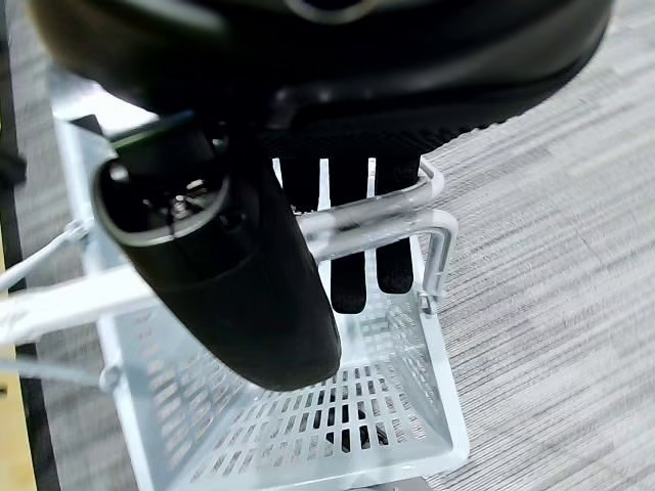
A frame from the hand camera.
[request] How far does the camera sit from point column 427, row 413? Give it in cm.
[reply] about 24.9 centimeters
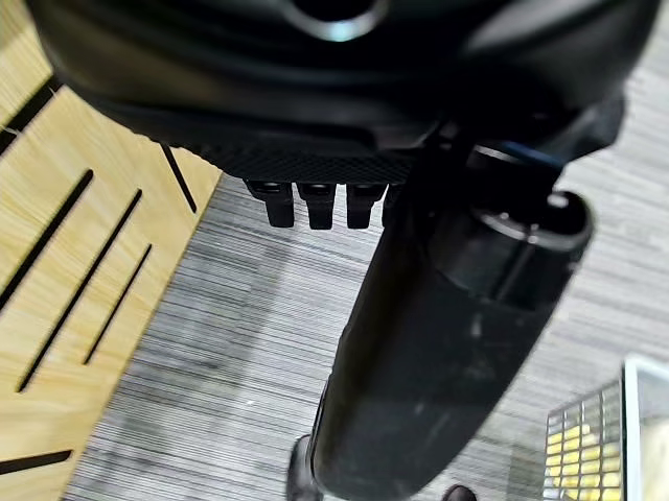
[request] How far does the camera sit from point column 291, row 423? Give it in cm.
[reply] about 60.7 centimeters
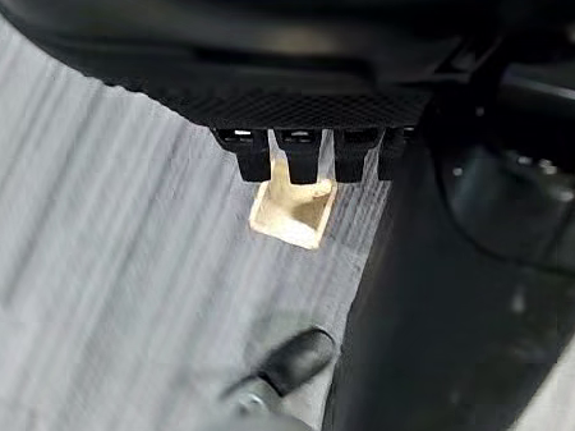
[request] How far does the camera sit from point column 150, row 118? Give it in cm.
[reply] about 64.8 centimeters
